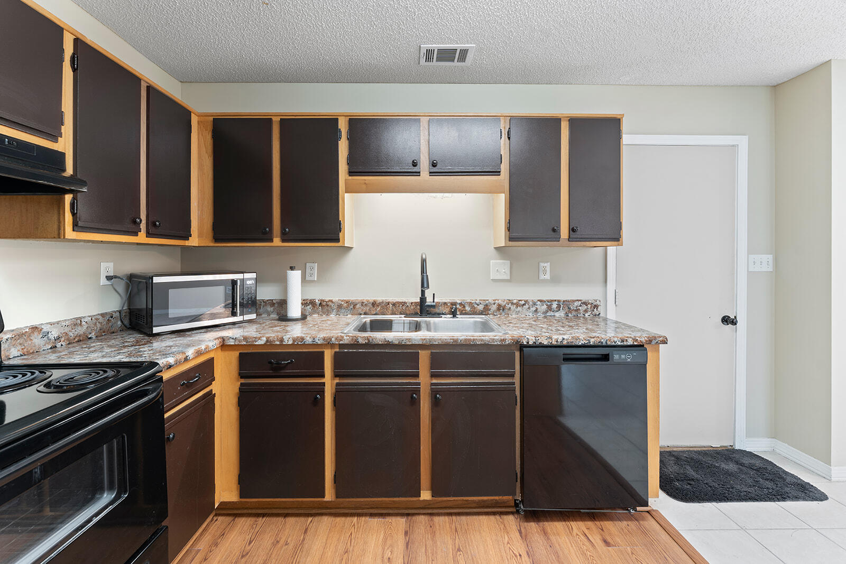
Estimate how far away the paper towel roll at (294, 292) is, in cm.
198.5
